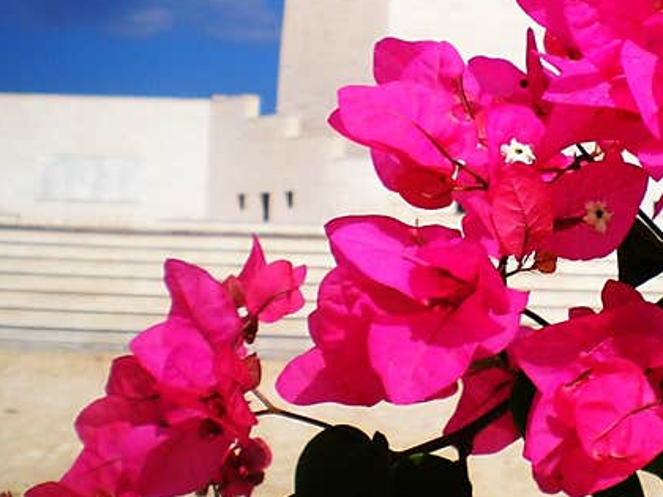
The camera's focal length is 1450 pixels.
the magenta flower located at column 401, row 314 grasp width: 58 millimetres
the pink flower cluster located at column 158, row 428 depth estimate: 375 millimetres
